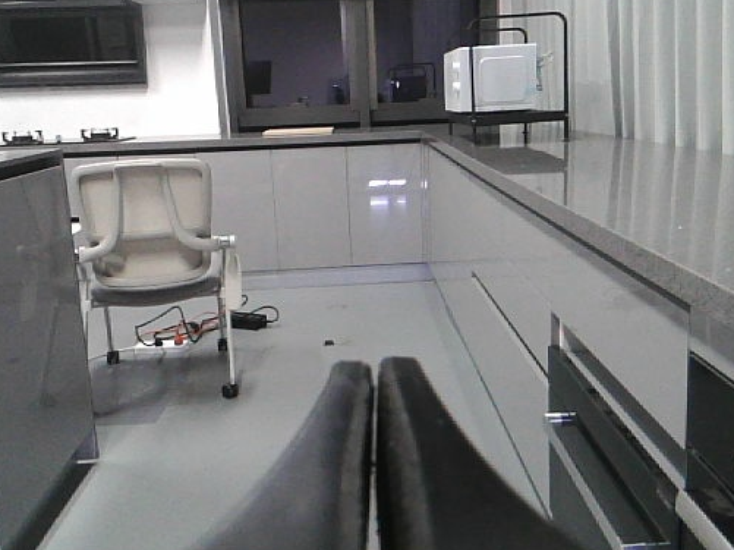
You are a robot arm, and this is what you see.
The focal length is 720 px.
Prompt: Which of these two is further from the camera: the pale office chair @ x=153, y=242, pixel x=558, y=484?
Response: the pale office chair @ x=153, y=242

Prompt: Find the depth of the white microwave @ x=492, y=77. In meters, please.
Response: roughly 2.615 meters

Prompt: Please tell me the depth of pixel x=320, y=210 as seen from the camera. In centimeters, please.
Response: roughly 374.5 centimeters

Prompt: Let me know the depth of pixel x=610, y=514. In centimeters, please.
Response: roughly 112.2 centimeters

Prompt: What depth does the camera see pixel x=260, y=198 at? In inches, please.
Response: roughly 146.4 inches

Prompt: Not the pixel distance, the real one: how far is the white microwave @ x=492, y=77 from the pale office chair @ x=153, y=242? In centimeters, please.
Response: roughly 134.6 centimeters

